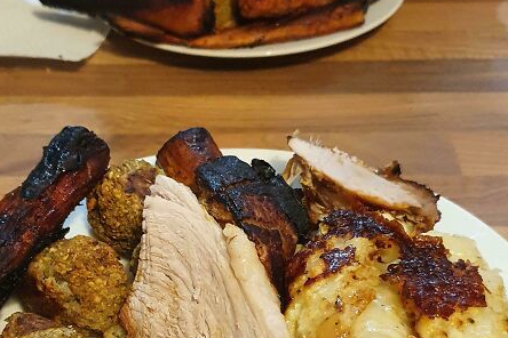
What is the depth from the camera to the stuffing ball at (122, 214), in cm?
41.7
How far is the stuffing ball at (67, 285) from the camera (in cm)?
38.2
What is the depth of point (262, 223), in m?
0.400
